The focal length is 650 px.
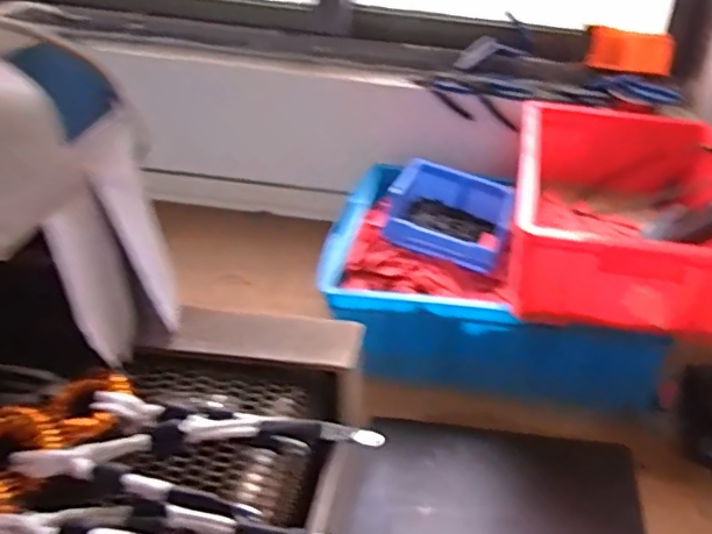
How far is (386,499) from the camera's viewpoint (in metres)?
0.783

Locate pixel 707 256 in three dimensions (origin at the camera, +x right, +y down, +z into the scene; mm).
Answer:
(393, -12, 676)

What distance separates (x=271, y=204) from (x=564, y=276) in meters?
0.697

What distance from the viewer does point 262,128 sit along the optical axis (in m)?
1.575

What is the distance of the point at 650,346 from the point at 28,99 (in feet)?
2.386

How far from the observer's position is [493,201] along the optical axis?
1.050 meters

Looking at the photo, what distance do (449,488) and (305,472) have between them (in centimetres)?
23.4

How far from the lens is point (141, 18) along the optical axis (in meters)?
1.166

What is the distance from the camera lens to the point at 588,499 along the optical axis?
0.775m

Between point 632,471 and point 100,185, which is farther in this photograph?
point 632,471

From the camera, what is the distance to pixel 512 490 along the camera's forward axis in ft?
2.603

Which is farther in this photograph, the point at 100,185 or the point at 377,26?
the point at 377,26

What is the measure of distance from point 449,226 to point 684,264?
1.301 ft

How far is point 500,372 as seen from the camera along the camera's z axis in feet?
2.924

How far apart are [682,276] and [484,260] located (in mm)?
297

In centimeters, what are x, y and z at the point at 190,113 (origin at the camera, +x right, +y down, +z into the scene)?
(-32.9, -31.6, 141.2)

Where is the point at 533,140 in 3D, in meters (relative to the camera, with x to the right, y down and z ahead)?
(0.248, -0.177, 0.878)

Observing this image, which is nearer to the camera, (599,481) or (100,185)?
(100,185)

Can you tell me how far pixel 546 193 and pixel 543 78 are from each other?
0.711ft

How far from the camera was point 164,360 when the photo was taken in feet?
2.277

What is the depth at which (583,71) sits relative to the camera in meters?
1.058

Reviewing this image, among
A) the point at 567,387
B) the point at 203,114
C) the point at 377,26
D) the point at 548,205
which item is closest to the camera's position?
the point at 567,387

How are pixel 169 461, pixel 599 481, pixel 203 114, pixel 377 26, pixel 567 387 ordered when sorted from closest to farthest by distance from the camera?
pixel 169 461 → pixel 599 481 → pixel 567 387 → pixel 377 26 → pixel 203 114
